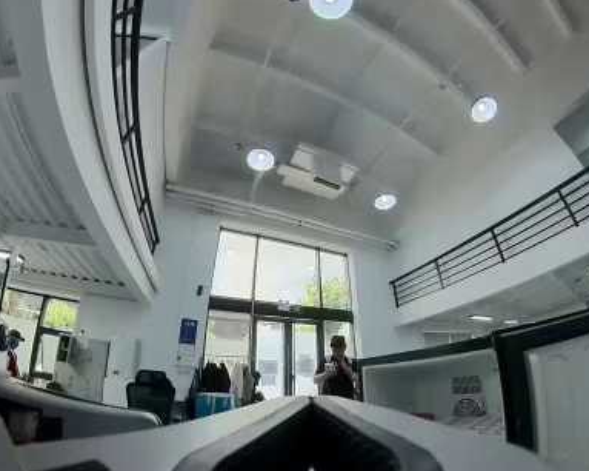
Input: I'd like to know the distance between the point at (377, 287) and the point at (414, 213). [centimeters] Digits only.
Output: 201
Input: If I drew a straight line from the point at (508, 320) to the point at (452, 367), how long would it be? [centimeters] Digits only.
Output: 583
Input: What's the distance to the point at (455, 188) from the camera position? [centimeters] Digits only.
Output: 429
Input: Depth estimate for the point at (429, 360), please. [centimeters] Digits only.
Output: 37
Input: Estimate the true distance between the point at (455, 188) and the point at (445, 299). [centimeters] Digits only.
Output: 234
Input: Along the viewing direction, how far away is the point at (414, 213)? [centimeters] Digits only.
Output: 524
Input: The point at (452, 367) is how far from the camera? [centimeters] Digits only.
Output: 47
